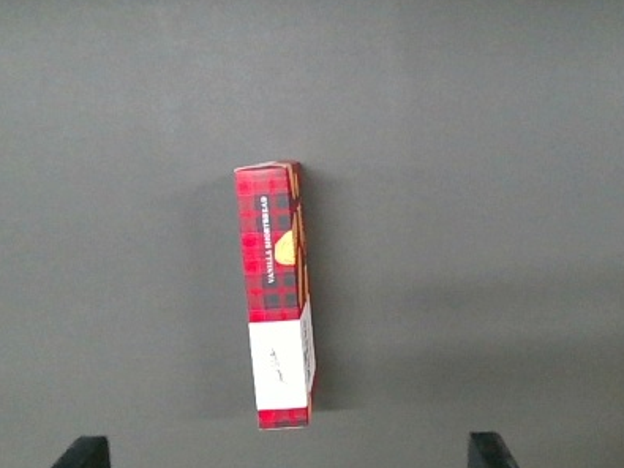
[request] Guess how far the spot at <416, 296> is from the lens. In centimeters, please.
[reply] About 55.4 centimeters.
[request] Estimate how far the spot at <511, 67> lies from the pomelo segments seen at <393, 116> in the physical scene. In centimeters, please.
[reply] I can't find the pomelo segments in this picture.
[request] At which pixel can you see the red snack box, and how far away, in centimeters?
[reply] <277, 293>, 47.0 centimeters
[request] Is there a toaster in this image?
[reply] Nope.
